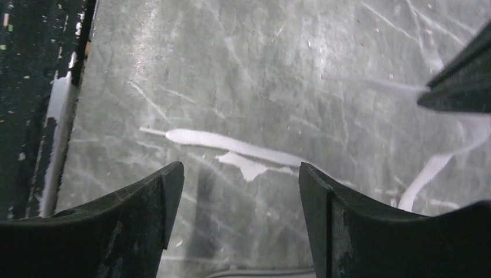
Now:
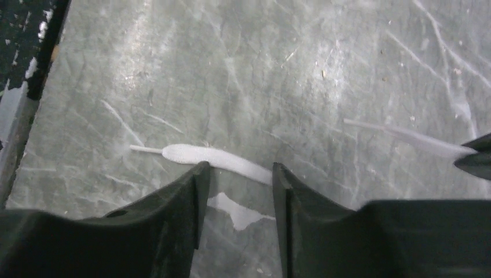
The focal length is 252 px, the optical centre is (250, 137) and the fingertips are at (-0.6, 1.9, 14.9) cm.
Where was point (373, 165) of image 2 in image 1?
[359, 119]
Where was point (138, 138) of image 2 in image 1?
[159, 110]
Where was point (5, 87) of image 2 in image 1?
[54, 77]
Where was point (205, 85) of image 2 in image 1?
[210, 62]
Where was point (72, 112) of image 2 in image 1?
[106, 92]
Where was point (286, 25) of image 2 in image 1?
[274, 6]
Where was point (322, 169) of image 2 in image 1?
[315, 125]
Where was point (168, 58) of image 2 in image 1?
[178, 42]
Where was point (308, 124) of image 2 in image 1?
[299, 88]
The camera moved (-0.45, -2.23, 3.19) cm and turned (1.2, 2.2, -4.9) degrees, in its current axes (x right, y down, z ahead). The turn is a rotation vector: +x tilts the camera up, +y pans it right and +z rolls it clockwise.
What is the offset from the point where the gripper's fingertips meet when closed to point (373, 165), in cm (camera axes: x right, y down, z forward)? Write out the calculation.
Same point in image 1: (359, 119)
Lens distortion: small
Without the rotation = (359, 119) rotated by (-1.2, -2.2, 4.9) degrees = (349, 133)
Parallax in y = 133 - 165 = -32 px
Pixels from centre = 133 - 137 = -4 px
Depth = (focal length × move down - pixels from centre × move ahead) / parallax = (252 × (-2.23) - (-4) × 3.19) / (-32) = (-561.96 - (-12.76)) / (-32) = -549.2 / (-32) = 17.2 cm
Right of the camera = (x - centre x) × depth / focal length = (373 - 250) × 17.2 / 252 = 8.4 cm
Down from the camera = (y - centre y) × depth / focal length = (165 - 137) × 17.2 / 252 = 1.9 cm
From the fingertips = (right, down, depth) - fingertips = (8.4, 1.9, 17.2) - (-0.6, 1.9, 14.9) = (9.0, 0.0, 2.3) cm
Between the fingers? no
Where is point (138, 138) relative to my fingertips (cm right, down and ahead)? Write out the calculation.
Same point in image 1: (159, 110)
Lens distortion: small
Without the rotation = (159, 110) rotated by (-1.2, -2.2, 4.9) degrees = (151, 107)
Parallax in y = 107 - 138 = -31 px
Pixels from centre = 107 - 137 = -30 px
Depth = (focal length × move down - pixels from centre × move ahead) / parallax = (252 × (-2.23) - (-30) × 3.19) / (-31) = (-561.96 - (-95.7)) / (-31) = -466.26 / (-31) = 15.0 cm
Right of the camera = (x - centre x) × depth / focal length = (138 - 250) × 15.0 / 252 = -6.7 cm
Down from the camera = (y - centre y) × depth / focal length = (138 - 137) × 15.0 / 252 = 0.1 cm
From the fingertips = (right, down, depth) - fingertips = (-6.7, 0.1, 15.0) - (-0.6, 1.9, 14.9) = (-6.1, -1.8, 0.1) cm
Between the fingers? no
